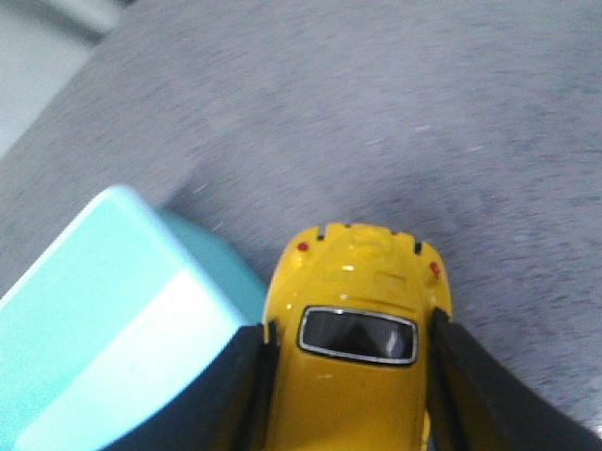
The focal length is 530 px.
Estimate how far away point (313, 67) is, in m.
0.387
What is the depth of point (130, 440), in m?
0.073
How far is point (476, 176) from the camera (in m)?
0.336
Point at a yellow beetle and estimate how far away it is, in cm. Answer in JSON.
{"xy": [355, 290], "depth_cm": 11.6}
